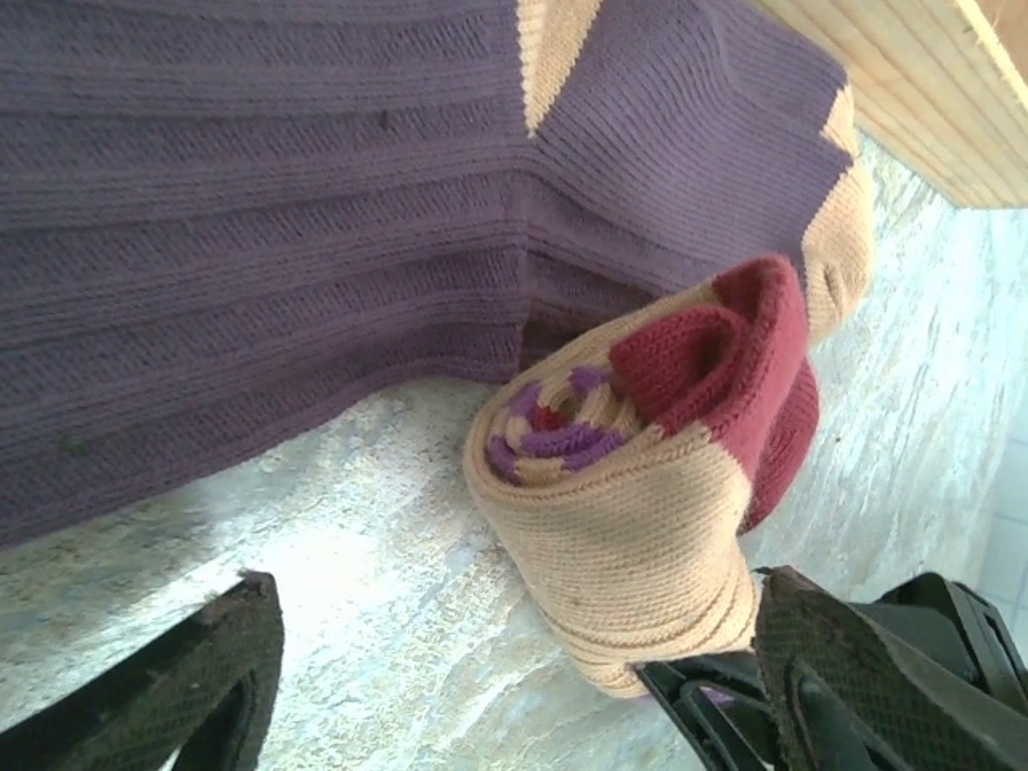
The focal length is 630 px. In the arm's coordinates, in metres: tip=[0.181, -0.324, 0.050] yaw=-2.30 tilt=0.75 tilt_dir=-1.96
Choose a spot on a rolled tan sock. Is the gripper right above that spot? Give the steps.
Rolled tan sock: pixel (643, 466)
Going straight down, the gripper lands at: (378, 512)
Gap right in the image ≈ 0.024 m
Gap up in the image ≈ 0.017 m
Image right, in the arm's axes = (cos(yaw), sin(yaw)) = (cos(-2.30), sin(-2.30)) = (-0.666, -0.746)
Image up, in the arm's axes = (-sin(yaw), cos(yaw)) = (0.746, -0.666)
Move = gap right × image right + gap up × image up = 0.024 × (-0.666, -0.746) + 0.017 × (0.746, -0.666) = (-0.003, -0.029) m
Target = tip + move = (0.181, -0.324) + (-0.003, -0.029) = (0.178, -0.353) m
Length of the move = √((-0.003)² + (-0.029)²) = 0.029 m
Lined up (within 0.02 m)? 0.029 ≥ 0.02, so no
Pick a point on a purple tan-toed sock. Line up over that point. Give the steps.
Purple tan-toed sock: pixel (323, 211)
Going straight down, the gripper lands at: (378, 512)
Gap right in the image ≈ -0.011 m
Gap up in the image ≈ 0.059 m
Image right, in the arm's axes = (cos(yaw), sin(yaw)) = (cos(-2.30), sin(-2.30)) = (-0.666, -0.746)
Image up, in the arm's axes = (-sin(yaw), cos(yaw)) = (0.746, -0.666)
Move = gap right × image right + gap up × image up = -0.011 × (-0.666, -0.746) + 0.059 × (0.746, -0.666) = (0.051, -0.031) m
Target = tip + move = (0.181, -0.324) + (0.051, -0.031) = (0.232, -0.355) m
Length of the move = √(0.051² + (-0.031)²) = 0.060 m
Lined up to begin with (within 0.02 m)? 0.060 ≥ 0.02, so no
